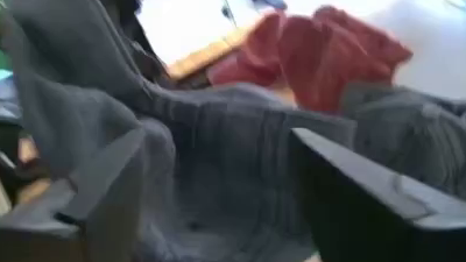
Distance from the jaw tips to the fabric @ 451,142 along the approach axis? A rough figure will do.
roughly 24 cm
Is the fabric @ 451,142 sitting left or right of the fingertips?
right
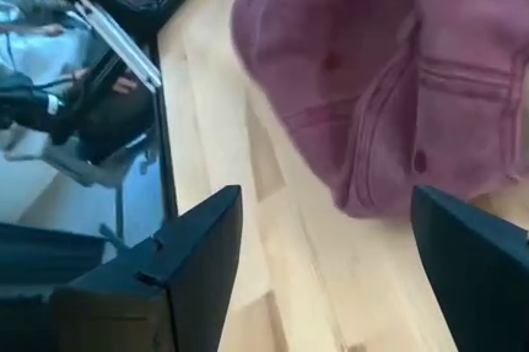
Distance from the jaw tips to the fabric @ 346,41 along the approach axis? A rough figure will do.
roughly 16 cm
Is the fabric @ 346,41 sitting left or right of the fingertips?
right
